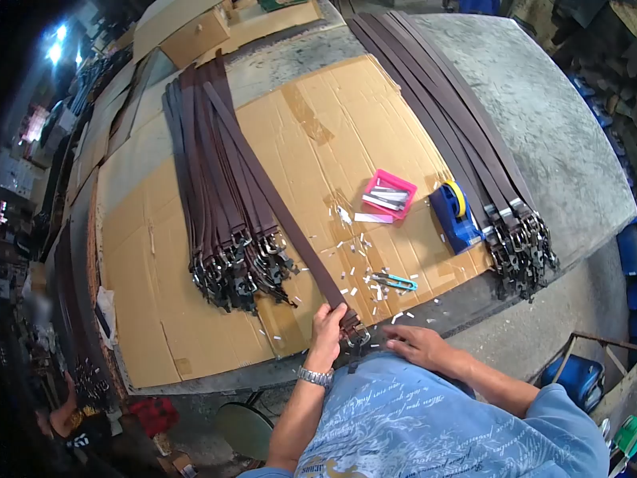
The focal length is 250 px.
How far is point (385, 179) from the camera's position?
21.97 inches

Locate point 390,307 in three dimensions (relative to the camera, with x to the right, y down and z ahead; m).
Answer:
(0.158, 0.154, 0.514)

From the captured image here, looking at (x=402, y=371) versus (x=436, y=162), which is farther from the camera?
(x=436, y=162)

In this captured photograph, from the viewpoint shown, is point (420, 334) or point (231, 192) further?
point (231, 192)

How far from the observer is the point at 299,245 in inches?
23.19

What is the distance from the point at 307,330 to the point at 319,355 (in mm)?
137

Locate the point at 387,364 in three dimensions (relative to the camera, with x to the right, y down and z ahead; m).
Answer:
(0.116, 0.225, 0.385)

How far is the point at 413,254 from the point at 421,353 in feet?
0.778

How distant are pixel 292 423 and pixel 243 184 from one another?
0.573 metres

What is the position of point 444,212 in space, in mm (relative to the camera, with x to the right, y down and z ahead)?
(270, -60, 480)

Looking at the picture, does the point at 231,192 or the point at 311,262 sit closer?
the point at 311,262

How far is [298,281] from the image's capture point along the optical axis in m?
0.573

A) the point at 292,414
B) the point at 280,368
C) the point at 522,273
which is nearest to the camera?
the point at 292,414

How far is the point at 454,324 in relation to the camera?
48.5cm

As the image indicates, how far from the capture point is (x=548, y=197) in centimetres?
45.7

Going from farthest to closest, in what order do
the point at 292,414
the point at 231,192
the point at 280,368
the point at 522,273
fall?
the point at 231,192
the point at 280,368
the point at 522,273
the point at 292,414

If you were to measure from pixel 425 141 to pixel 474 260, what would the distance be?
1.081 feet

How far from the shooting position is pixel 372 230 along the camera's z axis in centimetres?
55.6

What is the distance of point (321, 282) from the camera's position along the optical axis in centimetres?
56.0

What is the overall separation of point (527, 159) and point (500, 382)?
616 millimetres

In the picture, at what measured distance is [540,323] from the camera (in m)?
0.954

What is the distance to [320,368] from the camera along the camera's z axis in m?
0.401

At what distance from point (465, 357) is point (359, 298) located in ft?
0.889
